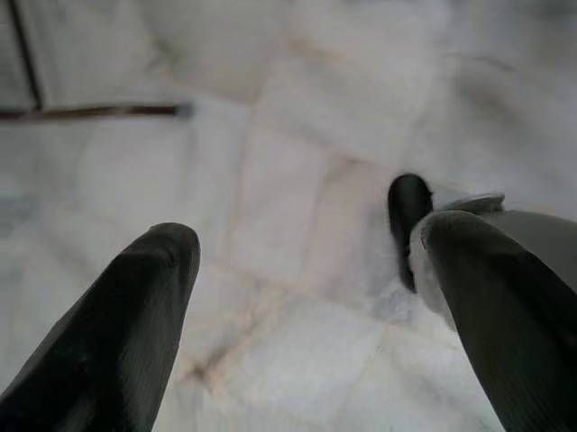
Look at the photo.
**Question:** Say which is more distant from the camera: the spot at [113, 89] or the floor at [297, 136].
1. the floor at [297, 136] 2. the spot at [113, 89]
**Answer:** 2

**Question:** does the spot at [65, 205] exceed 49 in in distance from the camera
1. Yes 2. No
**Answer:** 2

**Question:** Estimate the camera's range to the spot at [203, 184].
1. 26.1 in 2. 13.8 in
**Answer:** 1

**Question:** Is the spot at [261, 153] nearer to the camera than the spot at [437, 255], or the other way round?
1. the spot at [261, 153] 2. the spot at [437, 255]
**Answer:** 2

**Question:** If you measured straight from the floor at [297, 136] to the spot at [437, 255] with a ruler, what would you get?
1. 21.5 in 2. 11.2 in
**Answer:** 1

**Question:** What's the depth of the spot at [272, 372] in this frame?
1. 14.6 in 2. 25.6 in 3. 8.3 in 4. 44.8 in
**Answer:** 2

